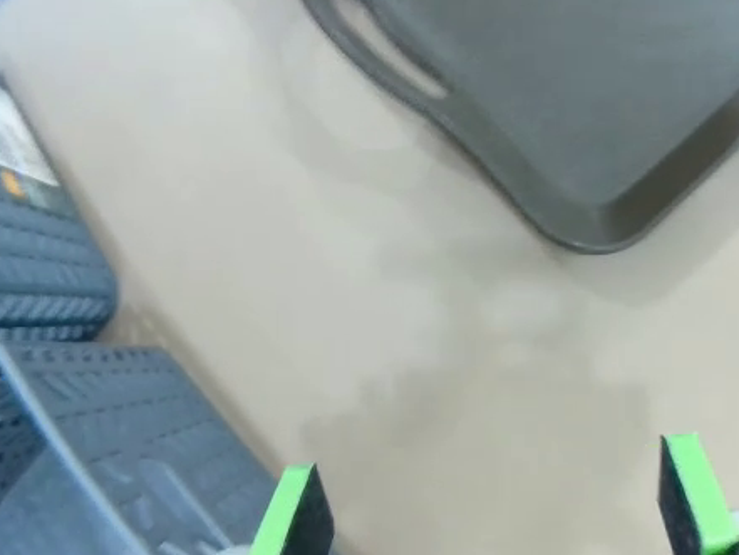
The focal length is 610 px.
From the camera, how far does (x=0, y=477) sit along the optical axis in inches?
11.16

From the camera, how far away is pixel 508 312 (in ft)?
0.87

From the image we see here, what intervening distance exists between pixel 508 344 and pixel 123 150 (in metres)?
0.22

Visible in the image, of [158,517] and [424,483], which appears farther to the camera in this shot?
[424,483]

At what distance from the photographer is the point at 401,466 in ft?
0.90

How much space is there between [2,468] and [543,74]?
34.0 cm

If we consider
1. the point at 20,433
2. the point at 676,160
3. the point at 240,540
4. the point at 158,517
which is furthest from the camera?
the point at 20,433

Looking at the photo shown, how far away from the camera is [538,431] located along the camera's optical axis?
0.26 metres

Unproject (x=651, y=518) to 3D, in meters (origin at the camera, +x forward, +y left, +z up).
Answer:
(0.251, -0.131, -0.115)

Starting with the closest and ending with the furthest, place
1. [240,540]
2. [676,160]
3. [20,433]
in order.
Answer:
[240,540] → [676,160] → [20,433]

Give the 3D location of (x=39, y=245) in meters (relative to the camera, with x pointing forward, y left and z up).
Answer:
(0.243, 0.147, 0.015)

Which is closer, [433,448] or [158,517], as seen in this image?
[158,517]

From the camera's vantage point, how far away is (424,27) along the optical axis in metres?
0.27

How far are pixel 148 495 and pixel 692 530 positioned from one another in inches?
6.45

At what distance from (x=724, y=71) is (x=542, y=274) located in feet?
0.45

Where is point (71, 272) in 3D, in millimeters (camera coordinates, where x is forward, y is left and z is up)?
(258, 138, 3)

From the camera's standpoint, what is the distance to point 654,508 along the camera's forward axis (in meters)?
0.25

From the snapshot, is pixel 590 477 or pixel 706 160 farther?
pixel 590 477

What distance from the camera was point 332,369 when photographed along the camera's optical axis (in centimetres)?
28.0

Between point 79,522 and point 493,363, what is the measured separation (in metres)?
0.24

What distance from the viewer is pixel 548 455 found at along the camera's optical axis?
0.26m

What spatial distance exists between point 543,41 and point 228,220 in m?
0.17

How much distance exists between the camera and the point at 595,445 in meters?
0.26
